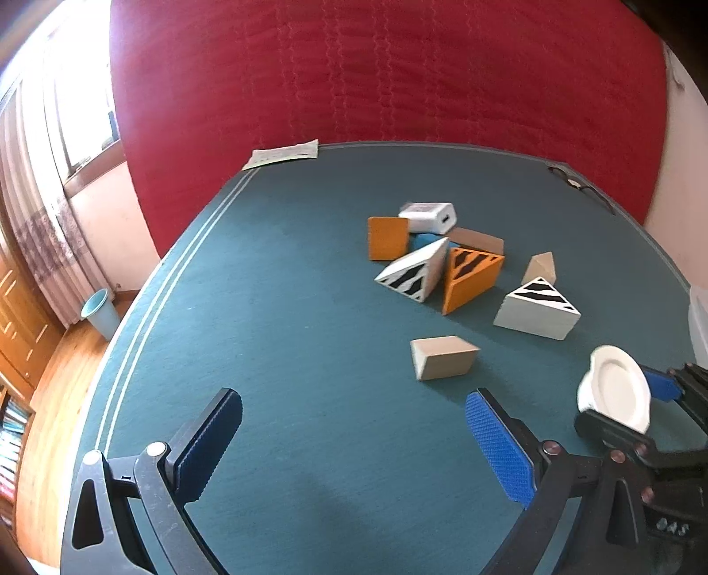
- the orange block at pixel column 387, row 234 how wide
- Looks like 31 mm.
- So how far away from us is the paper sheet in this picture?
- Maybe 466 mm.
